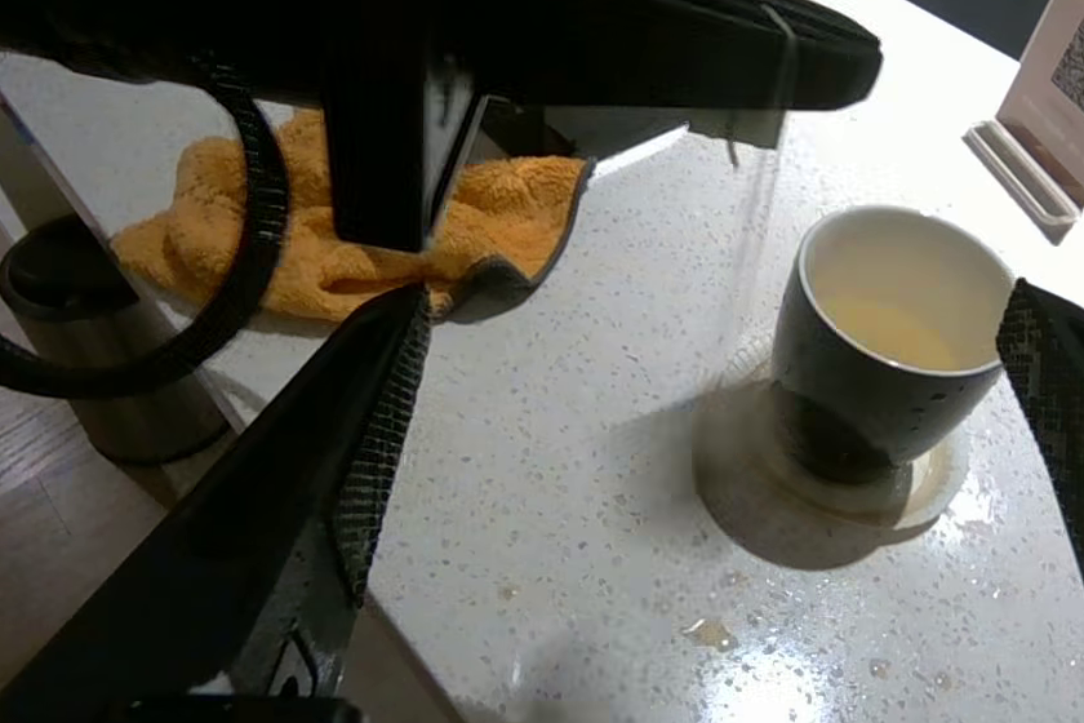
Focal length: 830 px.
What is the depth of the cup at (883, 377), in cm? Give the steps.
Actual size ≈ 11.6 cm
Endpoints: (869, 481), (907, 210)
Size in the image = √((907 - 869)² + (481 - 210)²) = 274 px
Distance = focal length · actual size / size in the image = 830 · 11.6 / 274 = 35.1 cm
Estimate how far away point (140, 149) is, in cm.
43.6
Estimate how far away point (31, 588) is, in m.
1.03
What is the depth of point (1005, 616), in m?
0.34
